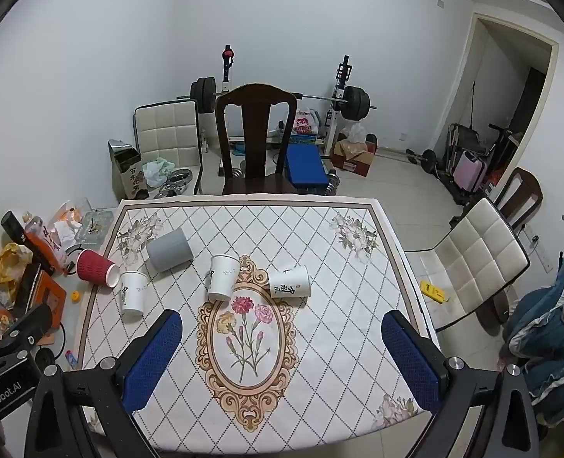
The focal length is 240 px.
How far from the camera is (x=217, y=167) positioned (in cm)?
207.2

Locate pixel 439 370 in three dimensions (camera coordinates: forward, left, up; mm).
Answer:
(58, -55, -48)

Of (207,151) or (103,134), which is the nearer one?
(103,134)

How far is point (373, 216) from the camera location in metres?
0.74

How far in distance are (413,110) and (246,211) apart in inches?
99.18

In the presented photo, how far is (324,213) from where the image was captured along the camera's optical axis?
727 mm

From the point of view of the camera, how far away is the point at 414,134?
95.32 inches

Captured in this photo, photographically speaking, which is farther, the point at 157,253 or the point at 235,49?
the point at 235,49

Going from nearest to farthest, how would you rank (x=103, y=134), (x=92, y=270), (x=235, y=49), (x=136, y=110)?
(x=92, y=270)
(x=103, y=134)
(x=136, y=110)
(x=235, y=49)

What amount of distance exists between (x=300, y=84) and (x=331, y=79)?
308 millimetres

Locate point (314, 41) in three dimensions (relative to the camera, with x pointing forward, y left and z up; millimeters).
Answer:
(1581, -276, 1632)

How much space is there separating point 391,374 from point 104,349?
0.65 meters

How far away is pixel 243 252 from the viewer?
0.60 m

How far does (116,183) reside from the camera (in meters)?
1.02

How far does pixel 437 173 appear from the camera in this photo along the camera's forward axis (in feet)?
8.08

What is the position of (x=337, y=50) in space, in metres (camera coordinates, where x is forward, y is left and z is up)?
(1.650, -0.490, 1.606)

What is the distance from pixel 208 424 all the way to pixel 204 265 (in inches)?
14.62

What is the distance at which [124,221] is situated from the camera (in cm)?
63.2

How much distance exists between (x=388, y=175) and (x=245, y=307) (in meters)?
2.29

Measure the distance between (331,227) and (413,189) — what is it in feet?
6.54

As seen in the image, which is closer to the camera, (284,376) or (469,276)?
(284,376)

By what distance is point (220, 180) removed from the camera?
1.93 metres

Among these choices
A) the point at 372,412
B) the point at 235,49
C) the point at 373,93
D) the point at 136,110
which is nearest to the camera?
the point at 372,412
